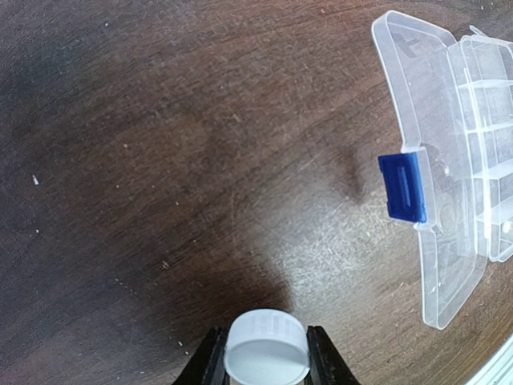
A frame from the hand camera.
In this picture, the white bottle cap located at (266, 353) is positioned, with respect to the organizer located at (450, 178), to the left.
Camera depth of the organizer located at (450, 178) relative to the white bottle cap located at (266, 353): farther.
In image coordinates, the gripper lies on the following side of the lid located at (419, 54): left.
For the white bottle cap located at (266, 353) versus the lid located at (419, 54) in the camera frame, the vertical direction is down.
